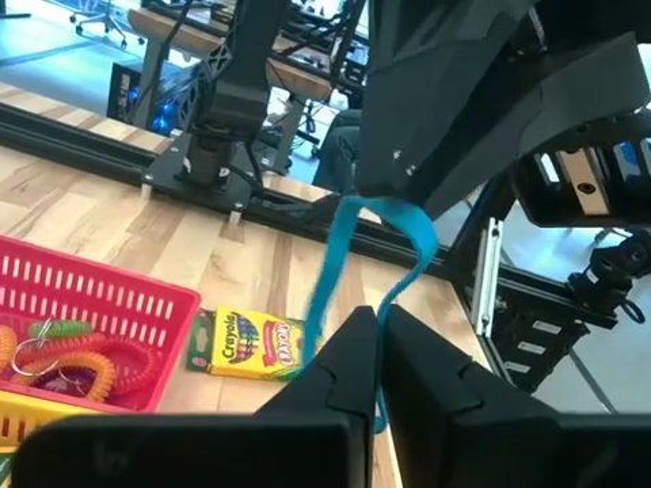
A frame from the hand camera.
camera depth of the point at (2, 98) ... 0.614 m
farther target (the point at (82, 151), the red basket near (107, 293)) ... the point at (82, 151)
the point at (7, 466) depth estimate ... 0.198 m
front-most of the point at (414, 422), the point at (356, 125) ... the point at (414, 422)
